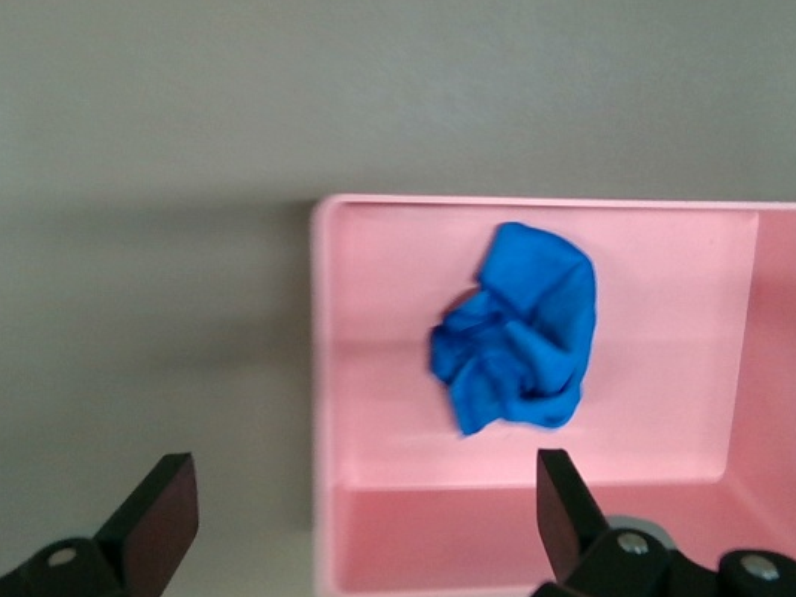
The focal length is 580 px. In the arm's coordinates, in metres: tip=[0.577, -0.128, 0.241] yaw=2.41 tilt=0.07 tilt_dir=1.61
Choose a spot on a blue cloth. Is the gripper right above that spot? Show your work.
Blue cloth: at (512, 349)
Going straight down, the gripper lands at: (367, 280)
Error right in the picture ~ 0.091 m
Error up in the picture ~ -0.039 m
Picture right, in the arm's axes = (cos(yaw), sin(yaw)) = (cos(2.41), sin(2.41)) = (-0.744, 0.668)
Picture up, in the arm's axes = (-sin(yaw), cos(yaw)) = (-0.668, -0.744)
Move = error right * picture right + error up * picture up = 0.091 * (-0.744, 0.668) + (-0.039) * (-0.668, -0.744) = (-0.042, 0.090) m
Goal = tip + move = (0.577, -0.128) + (-0.042, 0.090) = (0.535, -0.038) m
Length of the move = sqrt((-0.042)**2 + 0.090**2) = 0.099 m
Lined up (within 0.02 m)? 0.099 >= 0.02, so no
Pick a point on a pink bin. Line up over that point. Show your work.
Pink bin: at (714, 431)
Going straight down, the gripper lands at: (367, 280)
Error right in the picture ~ 0.262 m
Error up in the picture ~ -0.126 m
Picture right, in the arm's axes = (cos(yaw), sin(yaw)) = (cos(2.41), sin(2.41)) = (-0.744, 0.668)
Picture up, in the arm's axes = (-sin(yaw), cos(yaw)) = (-0.668, -0.744)
Move = error right * picture right + error up * picture up = 0.262 * (-0.744, 0.668) + (-0.126) * (-0.668, -0.744) = (-0.111, 0.269) m
Goal = tip + move = (0.577, -0.128) + (-0.111, 0.269) = (0.466, 0.141) m
Length of the move = sqrt((-0.111)**2 + 0.269**2) = 0.291 m
Lined up before the move (within 0.02 m)? 0.291 >= 0.02, so no
